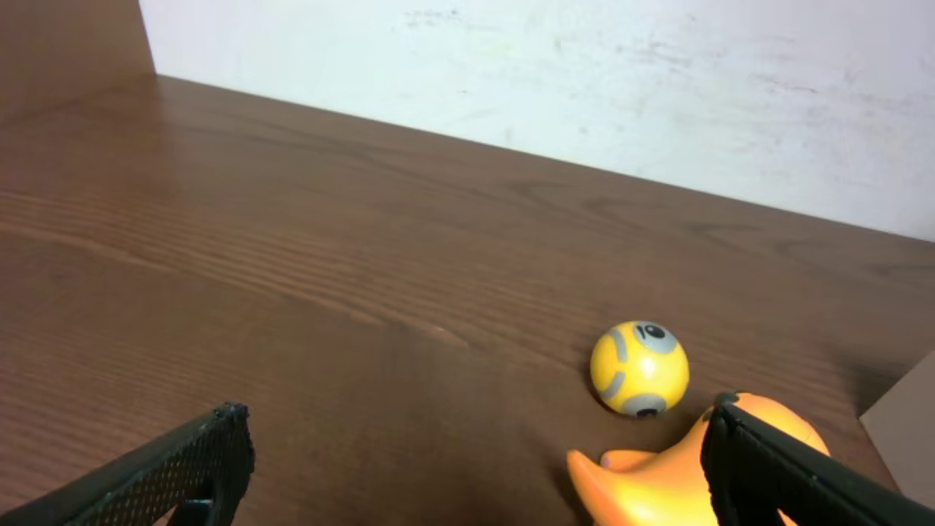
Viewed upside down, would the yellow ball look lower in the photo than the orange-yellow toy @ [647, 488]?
Yes.
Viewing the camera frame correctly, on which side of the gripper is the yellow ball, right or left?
Right.
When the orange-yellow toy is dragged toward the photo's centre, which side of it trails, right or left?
Right.
